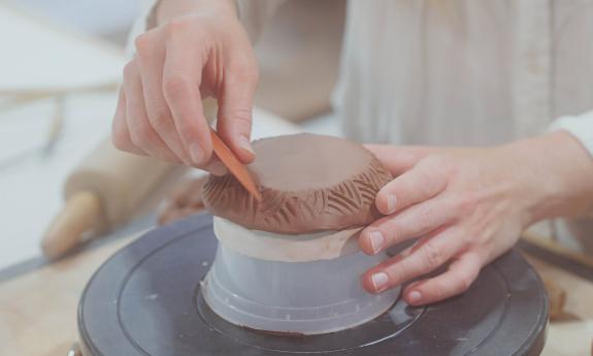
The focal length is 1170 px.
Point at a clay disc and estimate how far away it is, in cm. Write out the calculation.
Location: (302, 187)
Endpoints: (205, 197), (391, 176)
Apparent span = √((391 - 205)² + (197 - 176)²) = 187 px
Actual span ≈ 11.4 cm
Depth = focal length × actual span / apparent span = 1170 × 11.4 / 187 = 71.3 cm
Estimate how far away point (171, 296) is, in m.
0.767
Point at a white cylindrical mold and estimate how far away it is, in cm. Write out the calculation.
Location: (293, 290)
Endpoints: (204, 284), (396, 298)
Apparent span = √((396 - 204)² + (298 - 284)²) = 193 px
Actual span ≈ 12.1 cm
Depth = focal length × actual span / apparent span = 1170 × 12.1 / 193 = 73.4 cm
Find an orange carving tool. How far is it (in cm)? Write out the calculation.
Location: (234, 165)
Endpoints: (210, 128), (261, 200)
Apparent span = √((261 - 210)² + (200 - 128)²) = 88 px
Actual span ≈ 5.3 cm
Depth = focal length × actual span / apparent span = 1170 × 5.3 / 88 = 70.5 cm
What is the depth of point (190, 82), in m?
0.702
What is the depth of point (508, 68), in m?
1.029
